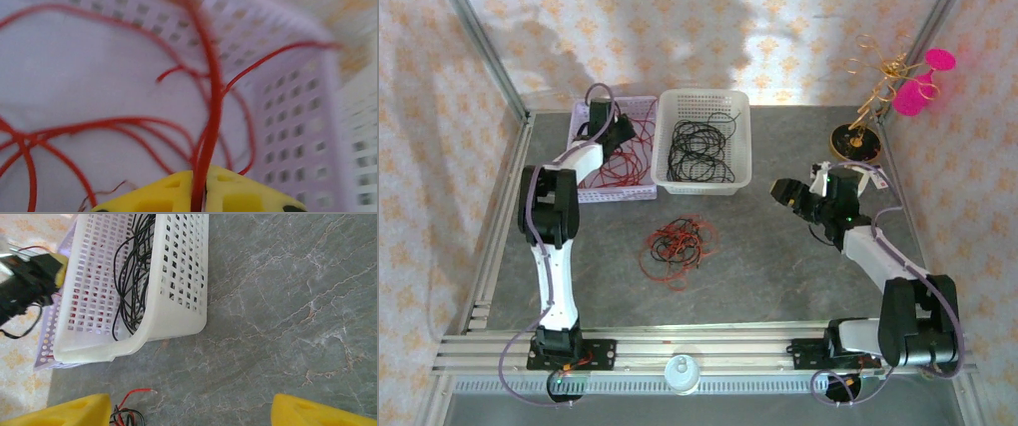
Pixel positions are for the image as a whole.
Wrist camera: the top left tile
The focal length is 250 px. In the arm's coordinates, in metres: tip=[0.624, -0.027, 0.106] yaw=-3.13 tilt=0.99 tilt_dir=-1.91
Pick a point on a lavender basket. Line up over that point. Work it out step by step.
Lavender basket: at (296, 119)
Spot straight below the gripper: (146, 190)
Gap right in the image: about 0.091 m
Gap up in the image: about 0.047 m
Image right, in the arm's axes = (cos(yaw), sin(yaw)) = (cos(-3.13), sin(-3.13)) = (-1.000, -0.012)
Image up, in the arm's axes = (-sin(yaw), cos(yaw)) = (0.012, -1.000)
Move = gap right * image right + gap up * image up = 0.091 * (-1.000, -0.012) + 0.047 * (0.012, -1.000) = (-0.090, -0.048) m
Goal = tip + move = (0.624, -0.027) + (-0.090, -0.048) = (0.534, -0.075) m
Distance to move = sqrt((-0.090)^2 + (-0.048)^2) = 0.102 m
Lined up to begin with (within 0.02 m)? 0.102 >= 0.02, so no
